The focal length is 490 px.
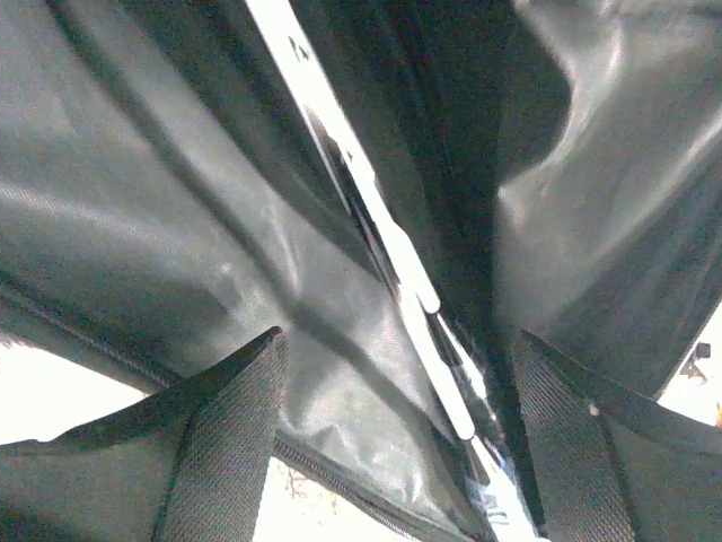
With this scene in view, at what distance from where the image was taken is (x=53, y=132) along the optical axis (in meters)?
0.12

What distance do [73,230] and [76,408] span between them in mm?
48

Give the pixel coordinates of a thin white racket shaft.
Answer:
[380, 226]

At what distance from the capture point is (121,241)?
0.14 metres

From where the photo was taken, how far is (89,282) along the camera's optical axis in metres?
0.14

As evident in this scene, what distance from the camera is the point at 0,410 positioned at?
12.5 cm

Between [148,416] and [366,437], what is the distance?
134mm

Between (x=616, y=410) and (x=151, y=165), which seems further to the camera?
(x=151, y=165)

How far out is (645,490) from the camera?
6.4 centimetres

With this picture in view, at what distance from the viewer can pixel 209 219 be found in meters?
0.15

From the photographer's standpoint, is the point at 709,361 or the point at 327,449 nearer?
the point at 327,449

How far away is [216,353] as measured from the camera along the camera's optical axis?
166 mm

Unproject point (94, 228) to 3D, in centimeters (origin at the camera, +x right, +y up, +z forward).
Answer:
(-6.8, 1.1, 13.2)

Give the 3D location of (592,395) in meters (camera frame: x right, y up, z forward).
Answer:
(0.044, -0.024, 0.088)

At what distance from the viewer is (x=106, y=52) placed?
12.1 centimetres

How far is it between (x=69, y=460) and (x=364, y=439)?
16.2 cm

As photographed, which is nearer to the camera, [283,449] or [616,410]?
[616,410]

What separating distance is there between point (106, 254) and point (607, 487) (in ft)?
0.43
